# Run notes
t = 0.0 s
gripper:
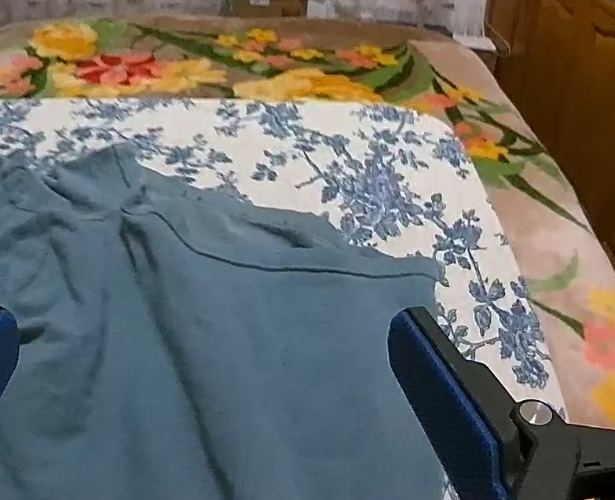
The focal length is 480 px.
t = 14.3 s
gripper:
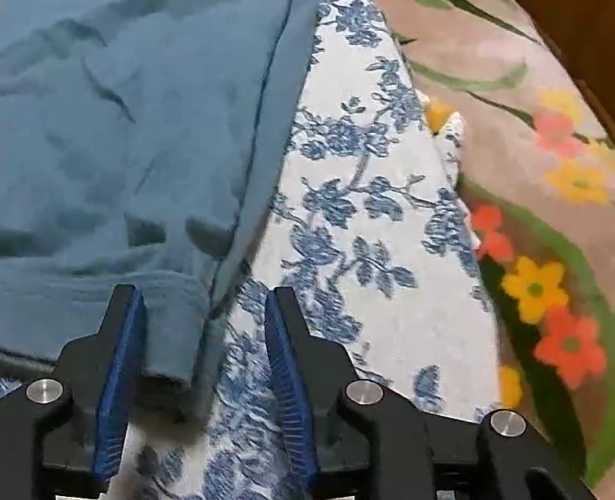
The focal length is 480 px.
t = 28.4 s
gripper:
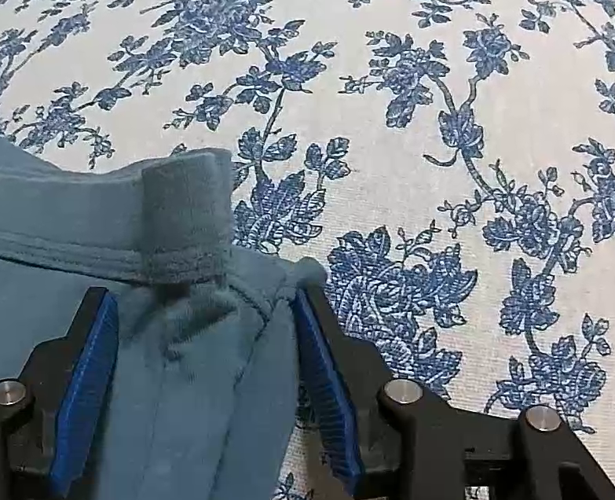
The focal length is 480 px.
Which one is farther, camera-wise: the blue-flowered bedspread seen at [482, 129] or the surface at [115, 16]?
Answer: Between the blue-flowered bedspread seen at [482, 129] and the surface at [115, 16], the greater distance from the camera belongs to the surface at [115, 16].
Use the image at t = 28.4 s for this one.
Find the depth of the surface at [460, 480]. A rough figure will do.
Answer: The surface at [460, 480] appears at a camera distance of 68 millimeters.
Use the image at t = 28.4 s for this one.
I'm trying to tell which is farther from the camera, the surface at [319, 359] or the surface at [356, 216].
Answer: As for the surface at [319, 359] and the surface at [356, 216], the farther away is the surface at [356, 216].
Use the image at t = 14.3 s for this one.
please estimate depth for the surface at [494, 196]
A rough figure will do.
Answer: The camera is separated from the surface at [494, 196] by 578 millimeters.
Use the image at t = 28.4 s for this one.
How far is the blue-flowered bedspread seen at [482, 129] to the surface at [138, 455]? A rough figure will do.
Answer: As the crow flies, the blue-flowered bedspread seen at [482, 129] to the surface at [138, 455] is 172 millimeters.
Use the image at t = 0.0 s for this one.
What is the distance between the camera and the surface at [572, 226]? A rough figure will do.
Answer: The estimated depth of the surface at [572, 226] from the camera is 691 millimeters.
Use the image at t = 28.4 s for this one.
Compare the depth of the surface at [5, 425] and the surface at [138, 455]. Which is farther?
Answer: Looking at the surface at [5, 425] and the surface at [138, 455], the one further back is the surface at [138, 455].
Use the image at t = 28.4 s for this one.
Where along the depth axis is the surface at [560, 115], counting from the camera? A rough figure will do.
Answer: Along the camera's viewing axis, the surface at [560, 115] is 193 millimeters out.
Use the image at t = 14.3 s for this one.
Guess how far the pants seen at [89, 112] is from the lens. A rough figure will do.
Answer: The range from the camera to the pants seen at [89, 112] is 228 millimeters.
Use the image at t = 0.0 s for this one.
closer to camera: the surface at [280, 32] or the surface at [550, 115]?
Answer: Out of the surface at [280, 32] and the surface at [550, 115], closest to the camera is the surface at [280, 32].
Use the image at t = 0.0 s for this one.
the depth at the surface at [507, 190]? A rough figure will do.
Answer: From where the picture was taken, the surface at [507, 190] is about 752 millimeters away.
